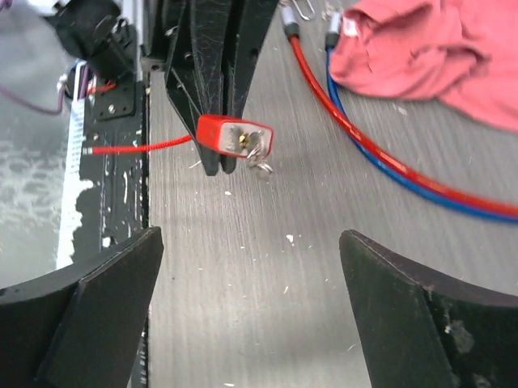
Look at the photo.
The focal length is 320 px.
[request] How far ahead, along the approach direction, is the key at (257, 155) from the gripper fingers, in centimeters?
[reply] 4.5 cm.
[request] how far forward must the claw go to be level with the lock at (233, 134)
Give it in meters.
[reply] About 0.045 m, forward only.
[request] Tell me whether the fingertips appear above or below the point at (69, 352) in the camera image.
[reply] The fingertips appear above the point at (69, 352) in the camera image.
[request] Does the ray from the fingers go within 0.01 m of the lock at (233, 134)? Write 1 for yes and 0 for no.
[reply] 0
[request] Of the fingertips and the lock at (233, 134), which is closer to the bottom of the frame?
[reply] The fingertips are nearer the bottom of the frame than the lock at (233, 134).
